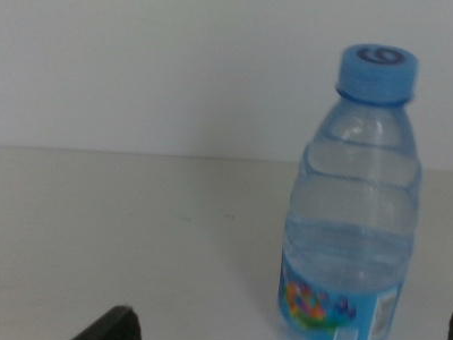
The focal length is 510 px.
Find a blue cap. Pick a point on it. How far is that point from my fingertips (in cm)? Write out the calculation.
Where the fingertips would meet: at (296, 339), depth ≈ 11.9 cm
Blue cap: at (377, 73), depth ≈ 19.8 cm
Forward = object depth − fingertip depth = 19.8 − 11.9 = 7.9 cm
Right of the fingertips ≈ 3.6 cm
Down from the fingertips ≈ -8.2 cm
Total distance = √(forward² + right² + down²) = √(7.9² + 3.6² + (-8.2)²) = 11.9 cm
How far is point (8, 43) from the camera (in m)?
0.413
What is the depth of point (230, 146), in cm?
46.8
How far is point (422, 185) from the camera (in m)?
0.460
